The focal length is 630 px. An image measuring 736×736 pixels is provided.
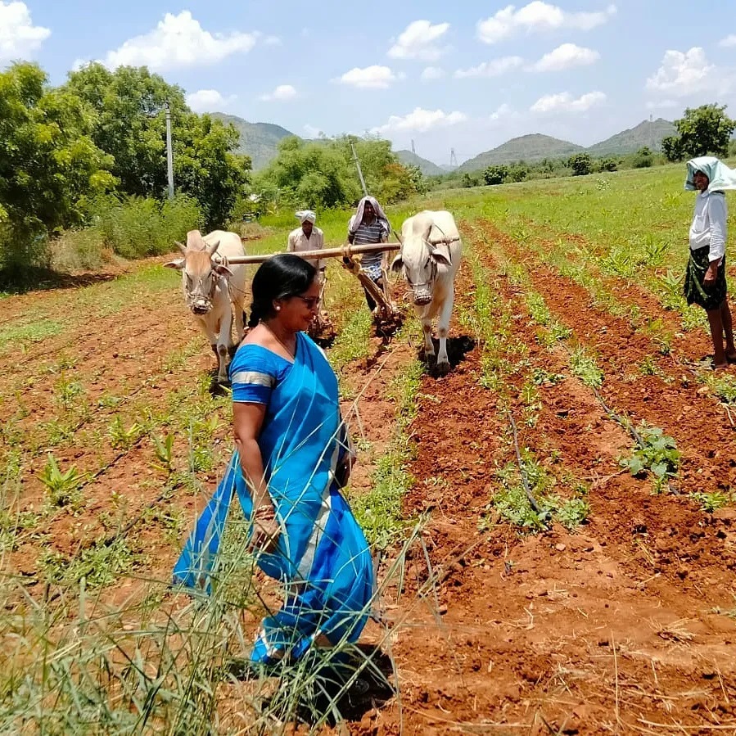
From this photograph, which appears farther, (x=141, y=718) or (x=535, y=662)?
(x=535, y=662)

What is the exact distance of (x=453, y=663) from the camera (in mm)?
2775

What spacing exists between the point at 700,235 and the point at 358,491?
3.66m

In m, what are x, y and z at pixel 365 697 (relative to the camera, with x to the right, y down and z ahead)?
(-0.01, 1.35, 2.58)

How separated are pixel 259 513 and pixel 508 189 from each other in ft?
156

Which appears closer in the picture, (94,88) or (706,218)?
(706,218)

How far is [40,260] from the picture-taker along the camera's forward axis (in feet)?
57.0

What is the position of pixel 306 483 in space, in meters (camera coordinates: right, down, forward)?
(-0.24, 0.45, 2.43)

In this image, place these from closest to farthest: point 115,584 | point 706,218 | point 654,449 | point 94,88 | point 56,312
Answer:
point 115,584, point 654,449, point 706,218, point 56,312, point 94,88

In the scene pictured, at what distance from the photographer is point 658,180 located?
31047mm

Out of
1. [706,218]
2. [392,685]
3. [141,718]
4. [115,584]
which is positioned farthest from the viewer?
[706,218]

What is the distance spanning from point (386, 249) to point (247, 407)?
2.65m

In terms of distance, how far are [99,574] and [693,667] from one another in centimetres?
309

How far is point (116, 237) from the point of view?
22.0 m

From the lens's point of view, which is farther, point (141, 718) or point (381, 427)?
point (381, 427)

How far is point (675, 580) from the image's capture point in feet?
10.6

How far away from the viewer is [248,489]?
2.46 meters

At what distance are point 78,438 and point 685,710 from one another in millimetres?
5351

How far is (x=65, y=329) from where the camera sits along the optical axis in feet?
35.7

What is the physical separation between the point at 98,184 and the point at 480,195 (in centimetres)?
2907

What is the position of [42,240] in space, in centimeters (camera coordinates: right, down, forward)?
(-894, -351, 1734)

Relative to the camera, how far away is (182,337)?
9.75 meters

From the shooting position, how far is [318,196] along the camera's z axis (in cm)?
3747
